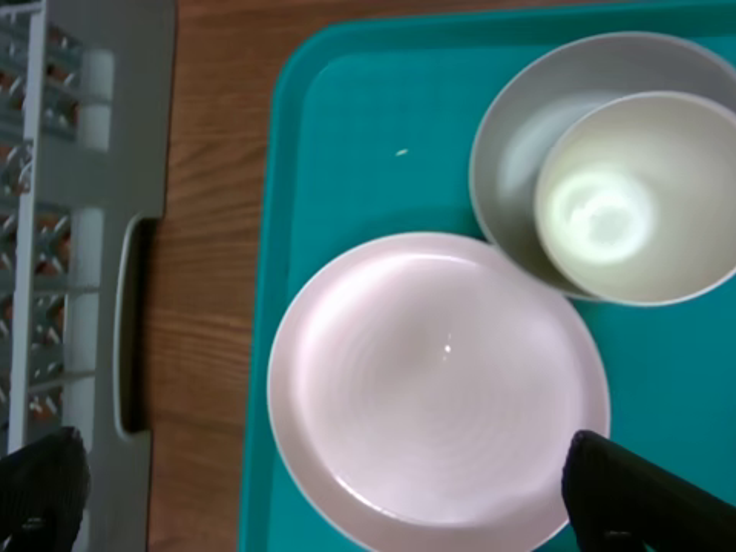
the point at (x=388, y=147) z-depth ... 0.306 metres
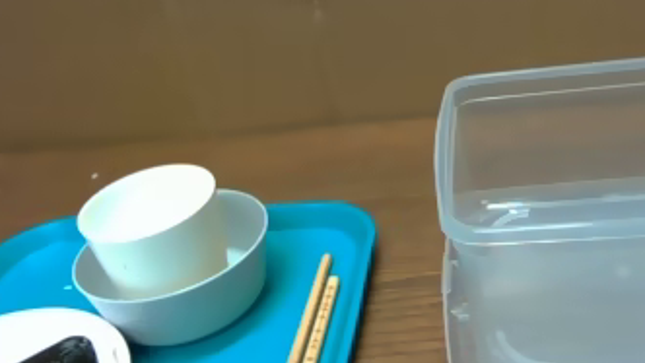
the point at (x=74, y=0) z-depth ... 0.657 metres
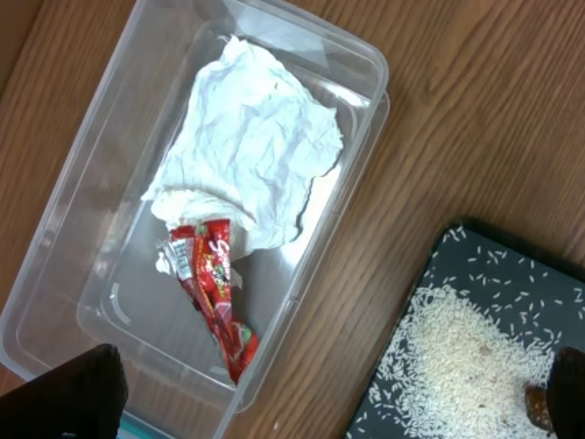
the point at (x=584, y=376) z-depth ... 0.078 metres
